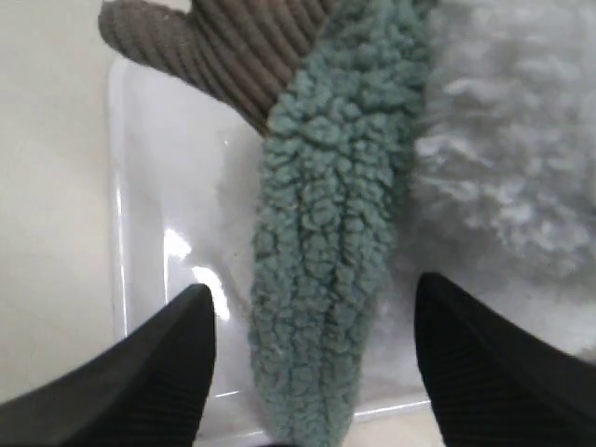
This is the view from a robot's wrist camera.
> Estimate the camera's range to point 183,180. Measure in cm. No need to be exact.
22 centimetres
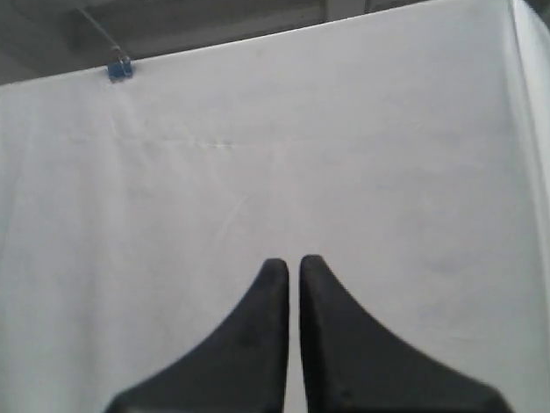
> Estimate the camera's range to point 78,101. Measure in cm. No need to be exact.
91 centimetres
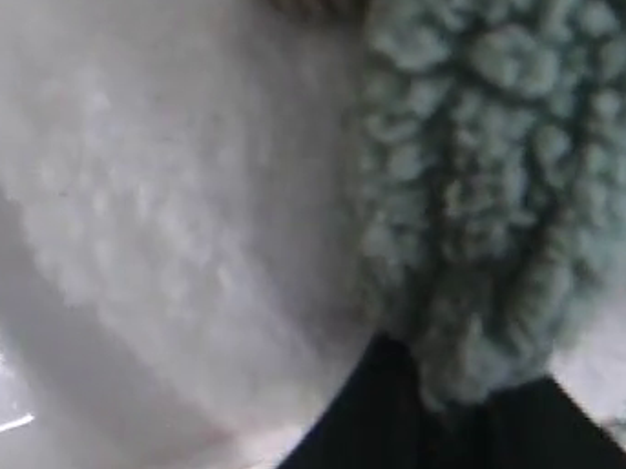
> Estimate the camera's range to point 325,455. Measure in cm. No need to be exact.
8 centimetres
